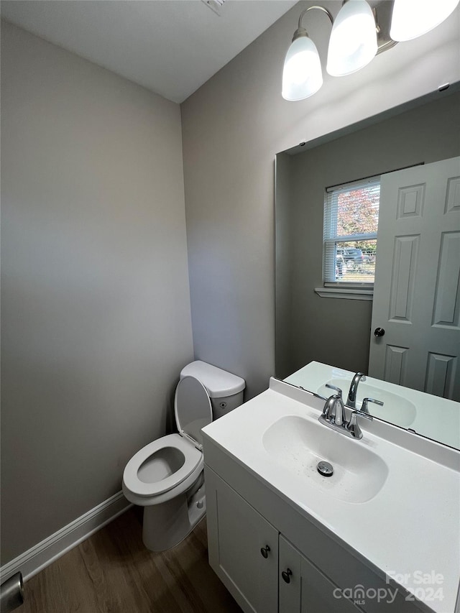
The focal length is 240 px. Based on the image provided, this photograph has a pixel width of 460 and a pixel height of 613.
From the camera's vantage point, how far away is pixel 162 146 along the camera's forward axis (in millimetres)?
1513

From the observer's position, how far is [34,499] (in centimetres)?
121

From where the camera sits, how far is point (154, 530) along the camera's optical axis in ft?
4.27

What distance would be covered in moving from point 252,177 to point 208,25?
627 mm

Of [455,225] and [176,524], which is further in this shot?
[176,524]

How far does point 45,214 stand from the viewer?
3.74 feet

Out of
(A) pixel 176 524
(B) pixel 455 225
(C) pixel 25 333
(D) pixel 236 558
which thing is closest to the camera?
(B) pixel 455 225

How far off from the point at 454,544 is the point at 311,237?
1.01 metres

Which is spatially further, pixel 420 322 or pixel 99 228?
pixel 99 228

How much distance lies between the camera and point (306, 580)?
68cm

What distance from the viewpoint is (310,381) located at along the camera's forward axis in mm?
1126

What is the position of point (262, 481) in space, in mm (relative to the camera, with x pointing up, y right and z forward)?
(-531, 99, 740)

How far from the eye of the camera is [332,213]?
1.01 metres

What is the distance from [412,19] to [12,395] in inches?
77.5

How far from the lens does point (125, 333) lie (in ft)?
4.75

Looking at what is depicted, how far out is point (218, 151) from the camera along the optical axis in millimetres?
1381

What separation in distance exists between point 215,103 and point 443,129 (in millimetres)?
1117

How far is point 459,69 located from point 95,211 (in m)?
1.50

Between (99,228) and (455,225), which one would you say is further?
(99,228)

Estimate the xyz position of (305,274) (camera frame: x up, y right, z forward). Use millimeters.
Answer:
(148, 348, 1116)

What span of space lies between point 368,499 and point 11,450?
4.86 feet

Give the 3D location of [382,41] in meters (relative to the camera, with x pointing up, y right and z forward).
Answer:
(0.87, 0.50, 0.80)

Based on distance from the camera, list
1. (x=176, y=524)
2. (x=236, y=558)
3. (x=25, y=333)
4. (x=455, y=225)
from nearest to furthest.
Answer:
(x=455, y=225) → (x=236, y=558) → (x=25, y=333) → (x=176, y=524)
